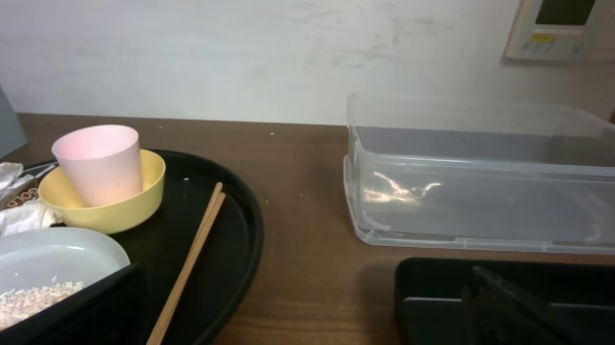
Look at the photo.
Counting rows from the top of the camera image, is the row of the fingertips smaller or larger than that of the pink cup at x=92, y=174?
The row number is larger for the fingertips.

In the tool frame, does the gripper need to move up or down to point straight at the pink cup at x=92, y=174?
You'd move down.

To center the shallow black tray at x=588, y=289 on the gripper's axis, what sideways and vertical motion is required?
You'd move 24.2cm to the right and 14.5cm down.

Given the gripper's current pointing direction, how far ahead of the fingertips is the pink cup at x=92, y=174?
Roughly 20.7cm.

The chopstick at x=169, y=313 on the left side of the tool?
Yep

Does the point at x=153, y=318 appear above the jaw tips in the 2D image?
Nope.

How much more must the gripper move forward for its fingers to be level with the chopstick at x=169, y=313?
It's 10.6cm.

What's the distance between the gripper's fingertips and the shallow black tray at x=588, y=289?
Around 31.4cm, I'd say.

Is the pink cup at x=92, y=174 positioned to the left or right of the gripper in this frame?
My answer: left.

